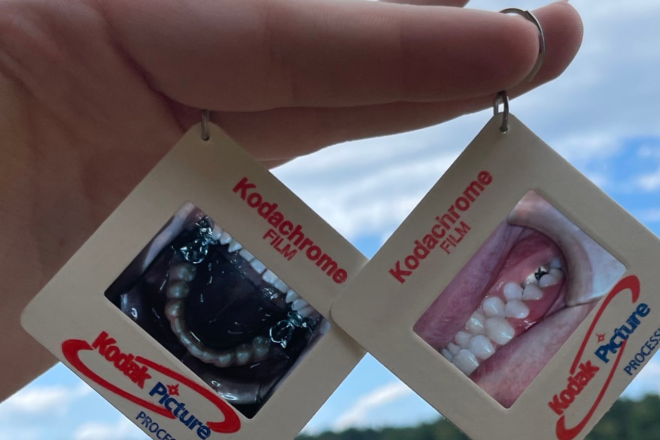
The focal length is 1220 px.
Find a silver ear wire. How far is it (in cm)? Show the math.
Position in the image: (536, 68)
Edge pixels: (500, 133), (533, 13)
Apparent span = sqrt((533 - 500)^2 + (133 - 13)^2) = 124 px
Real span: about 1.7 cm
Depth = focal length * real span / apparent span = 1220 * 1.7 / 124 = 16.7 cm
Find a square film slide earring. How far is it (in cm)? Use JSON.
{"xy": [518, 298], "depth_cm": 16.8}
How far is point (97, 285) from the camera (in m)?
0.16
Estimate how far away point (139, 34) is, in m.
0.16
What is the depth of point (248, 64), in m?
0.16
